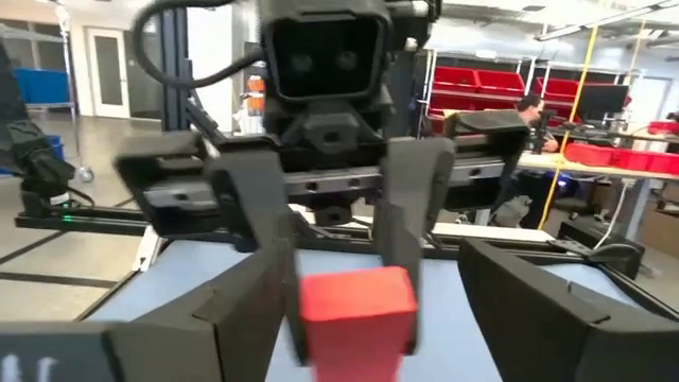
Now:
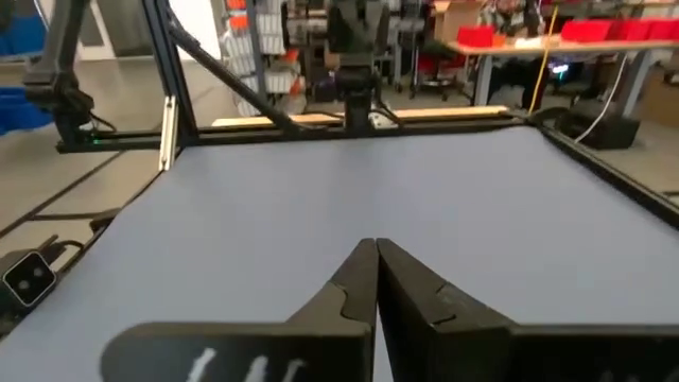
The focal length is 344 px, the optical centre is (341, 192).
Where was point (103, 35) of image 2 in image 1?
[124, 97]
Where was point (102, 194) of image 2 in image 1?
[71, 257]
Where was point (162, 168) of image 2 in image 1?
[139, 267]
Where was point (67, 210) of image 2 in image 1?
[26, 269]
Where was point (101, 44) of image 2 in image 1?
[120, 103]
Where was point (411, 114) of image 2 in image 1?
[444, 230]
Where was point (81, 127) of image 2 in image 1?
[52, 199]
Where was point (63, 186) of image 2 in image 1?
[32, 240]
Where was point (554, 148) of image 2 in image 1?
[631, 300]
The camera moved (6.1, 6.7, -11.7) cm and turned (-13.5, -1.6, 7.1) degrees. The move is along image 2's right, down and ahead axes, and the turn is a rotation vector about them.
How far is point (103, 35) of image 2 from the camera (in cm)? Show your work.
In image 1: (124, 97)
Lens distortion: small
With the camera's turn undone = (124, 97) rotated by (13.5, 1.6, -7.1) degrees = (103, 35)
Disparity in x = 103 - 103 = 0 px, too small to triangulate
Depth by eye ≈ 440.0 cm
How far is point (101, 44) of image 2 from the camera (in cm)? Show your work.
In image 1: (120, 103)
Lens distortion: small
With the camera's turn undone = (120, 103) rotated by (13.5, 1.6, -7.1) degrees = (100, 43)
Disparity in x = 100 - 101 = -1 px, too small to triangulate
Depth by eye ≈ 445.7 cm
